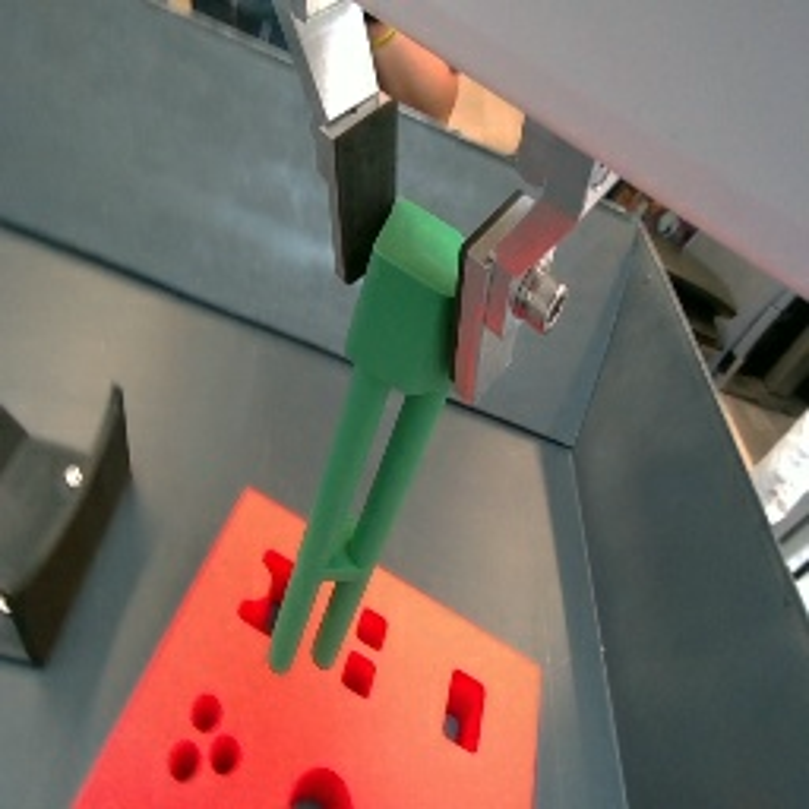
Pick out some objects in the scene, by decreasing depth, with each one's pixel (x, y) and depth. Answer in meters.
black metal bracket: [55, 500], 0.351 m
red board with holes: [421, 706], 0.308 m

